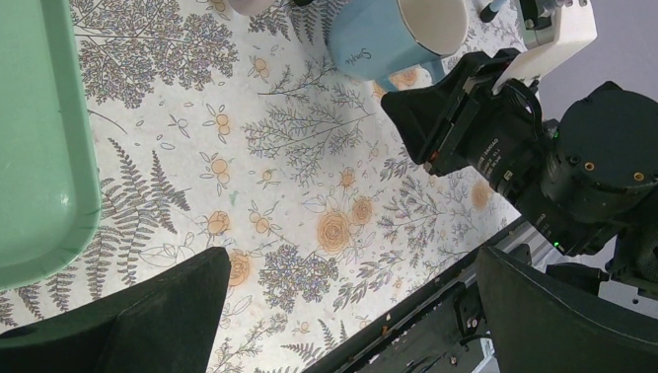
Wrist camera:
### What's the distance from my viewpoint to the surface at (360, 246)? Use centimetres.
43.0 cm

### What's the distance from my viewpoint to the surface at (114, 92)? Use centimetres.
29.5 cm

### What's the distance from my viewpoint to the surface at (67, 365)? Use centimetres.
6.8 cm

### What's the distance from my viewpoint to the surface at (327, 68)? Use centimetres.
40.9 cm

